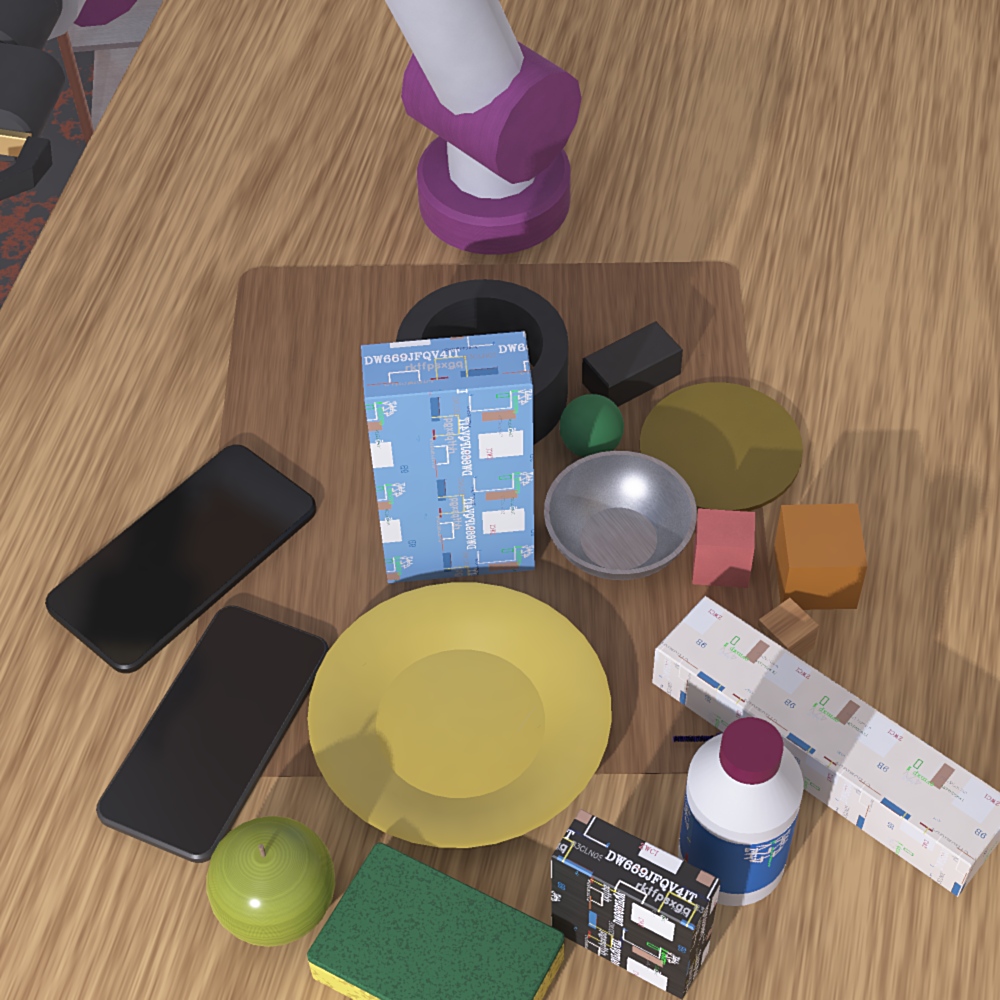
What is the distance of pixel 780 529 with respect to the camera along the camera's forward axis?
1.06 meters

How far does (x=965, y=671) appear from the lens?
1.04 metres

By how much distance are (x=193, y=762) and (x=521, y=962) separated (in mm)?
220

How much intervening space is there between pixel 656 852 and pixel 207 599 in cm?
33.1

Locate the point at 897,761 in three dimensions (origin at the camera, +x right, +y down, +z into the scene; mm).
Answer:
(210, 138, 965)

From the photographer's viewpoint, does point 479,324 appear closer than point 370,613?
No

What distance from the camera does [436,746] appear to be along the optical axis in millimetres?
1015

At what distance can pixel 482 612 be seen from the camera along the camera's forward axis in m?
1.05

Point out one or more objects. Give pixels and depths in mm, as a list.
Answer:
- bottle [741,810]: 887 mm
- cube [790,628]: 1032 mm

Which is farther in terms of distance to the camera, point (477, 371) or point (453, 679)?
point (453, 679)

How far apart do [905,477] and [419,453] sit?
0.32 meters

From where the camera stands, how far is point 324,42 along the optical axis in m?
1.38

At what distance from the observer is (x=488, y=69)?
3.683 ft

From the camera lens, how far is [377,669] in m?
1.04

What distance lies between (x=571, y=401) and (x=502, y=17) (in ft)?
0.78

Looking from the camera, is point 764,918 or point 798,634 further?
point 798,634

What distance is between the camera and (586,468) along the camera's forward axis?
1099 millimetres

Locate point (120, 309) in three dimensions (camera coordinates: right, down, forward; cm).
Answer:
(-25.4, -12.7, 122.1)
